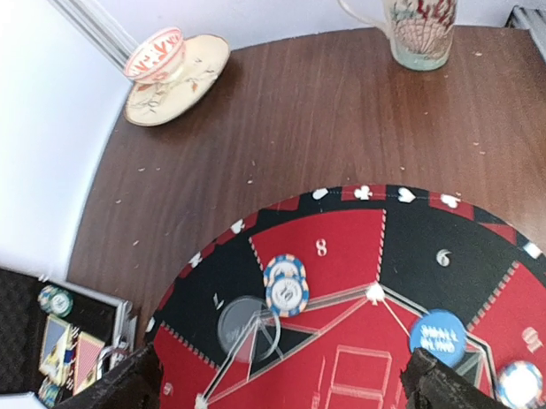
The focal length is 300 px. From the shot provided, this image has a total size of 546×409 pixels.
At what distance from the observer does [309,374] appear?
22.7cm

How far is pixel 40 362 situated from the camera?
1.022 feet

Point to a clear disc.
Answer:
(249, 329)

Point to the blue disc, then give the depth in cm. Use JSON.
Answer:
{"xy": [438, 335], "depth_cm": 19.9}

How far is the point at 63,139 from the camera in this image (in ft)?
1.377

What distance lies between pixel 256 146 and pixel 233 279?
6.09 inches

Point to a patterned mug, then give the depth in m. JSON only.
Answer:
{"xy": [422, 30], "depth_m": 0.248}

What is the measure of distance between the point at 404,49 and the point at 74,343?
55.2 centimetres

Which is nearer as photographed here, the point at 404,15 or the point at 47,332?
the point at 404,15

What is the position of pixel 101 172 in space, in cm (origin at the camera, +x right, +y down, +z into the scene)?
(-29.3, -5.6, 45.1)

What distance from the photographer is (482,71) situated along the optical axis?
0.901 feet

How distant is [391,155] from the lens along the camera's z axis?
0.279 m

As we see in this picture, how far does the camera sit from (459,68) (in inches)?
11.31

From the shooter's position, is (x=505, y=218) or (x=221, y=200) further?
(x=221, y=200)

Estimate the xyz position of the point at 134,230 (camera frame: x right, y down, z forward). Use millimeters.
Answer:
(-184, 33, 367)

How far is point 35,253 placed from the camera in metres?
0.368

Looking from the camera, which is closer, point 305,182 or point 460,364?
point 460,364

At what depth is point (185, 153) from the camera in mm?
384

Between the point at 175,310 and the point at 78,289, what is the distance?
0.158 m

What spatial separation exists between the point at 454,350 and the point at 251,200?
0.243 m
